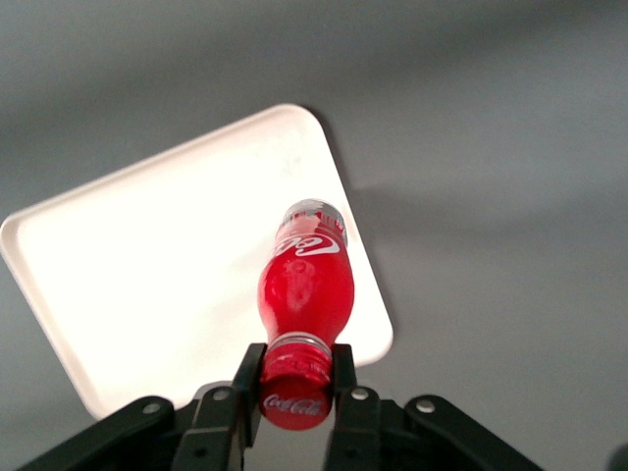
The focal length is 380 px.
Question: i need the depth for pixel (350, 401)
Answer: 10.5 cm

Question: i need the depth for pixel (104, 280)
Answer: 40.1 cm

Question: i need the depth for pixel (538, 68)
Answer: 31.5 cm

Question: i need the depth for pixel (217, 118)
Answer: 35.2 cm

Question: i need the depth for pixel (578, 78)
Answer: 31.4 cm

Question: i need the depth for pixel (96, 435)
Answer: 9.1 cm

